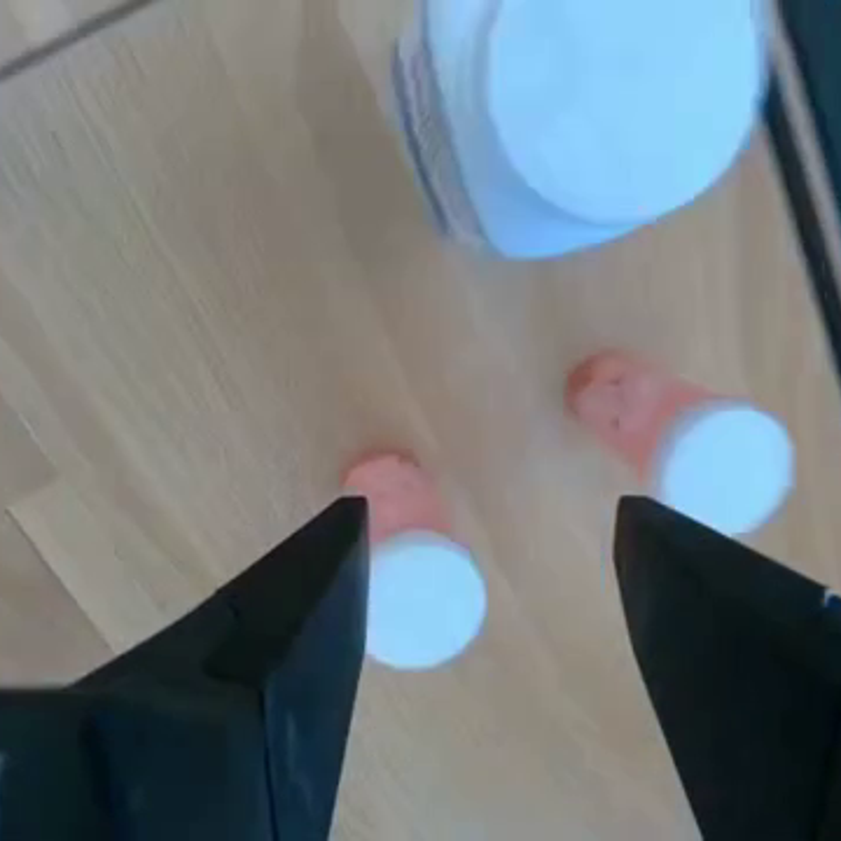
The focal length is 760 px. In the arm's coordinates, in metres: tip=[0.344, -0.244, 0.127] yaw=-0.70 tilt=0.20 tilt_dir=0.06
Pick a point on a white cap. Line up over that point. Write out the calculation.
White cap: at (426, 594)
Spot straight below the gripper: (403, 415)
Offset right in the picture ≈ -0.005 m (as if seen from straight overhead; perspective puts the point's pixel right of the landing spot)
Offset up in the picture ≈ -0.021 m
Picture right, in the arm's axes = (cos(yaw), sin(yaw)) = (cos(-0.70), sin(-0.70)) = (0.765, -0.644)
Picture up, in the arm's axes = (-sin(yaw), cos(yaw)) = (0.644, 0.765)
Move = offset right · picture right + offset up · picture up = -0.005 · (0.765, -0.644) + (-0.021) · (0.644, 0.765) = (-0.017, -0.013) m
Target = tip + move = (0.344, -0.244) + (-0.017, -0.013) = (0.327, -0.257) m
Distance to move = √((-0.017)² + (-0.013)²) = 0.021 m
Lined up to begin with (within 0.02 m)? 0.021 ≥ 0.02, so no
